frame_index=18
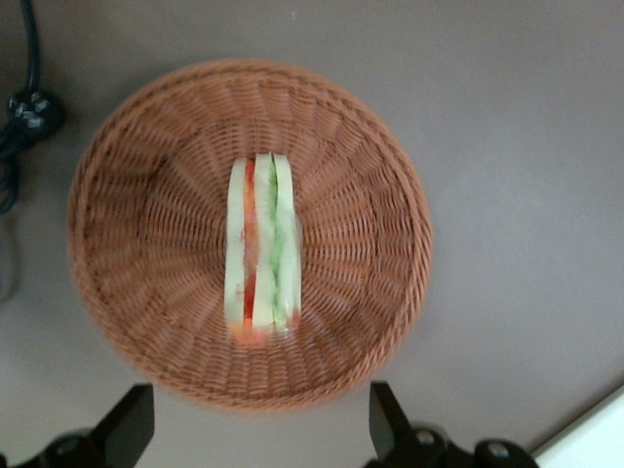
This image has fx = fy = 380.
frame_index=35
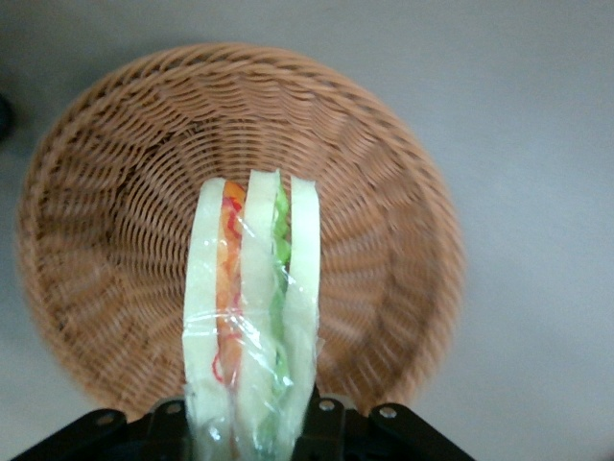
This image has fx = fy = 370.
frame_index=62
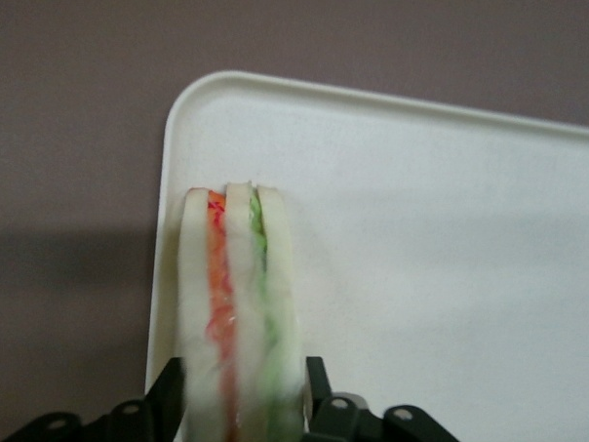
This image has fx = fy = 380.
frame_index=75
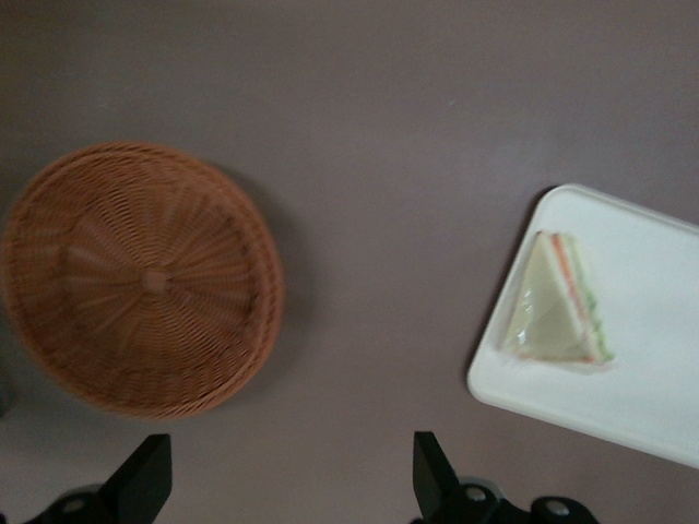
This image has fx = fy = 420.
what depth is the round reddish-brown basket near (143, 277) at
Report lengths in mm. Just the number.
469
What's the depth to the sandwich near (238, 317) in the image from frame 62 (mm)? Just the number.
147
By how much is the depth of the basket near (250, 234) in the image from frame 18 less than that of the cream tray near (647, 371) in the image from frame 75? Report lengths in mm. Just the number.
205
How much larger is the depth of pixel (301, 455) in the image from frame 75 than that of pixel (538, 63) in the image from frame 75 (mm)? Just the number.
74
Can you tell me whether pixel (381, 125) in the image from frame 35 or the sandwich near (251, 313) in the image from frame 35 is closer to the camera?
sandwich near (251, 313) in the image from frame 35
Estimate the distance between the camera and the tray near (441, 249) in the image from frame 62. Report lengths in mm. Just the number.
233
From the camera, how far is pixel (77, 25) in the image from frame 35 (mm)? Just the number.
260
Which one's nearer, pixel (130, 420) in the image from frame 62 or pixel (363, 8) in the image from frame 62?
pixel (130, 420) in the image from frame 62
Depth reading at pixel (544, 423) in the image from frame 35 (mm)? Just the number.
327
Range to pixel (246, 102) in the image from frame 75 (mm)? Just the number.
451
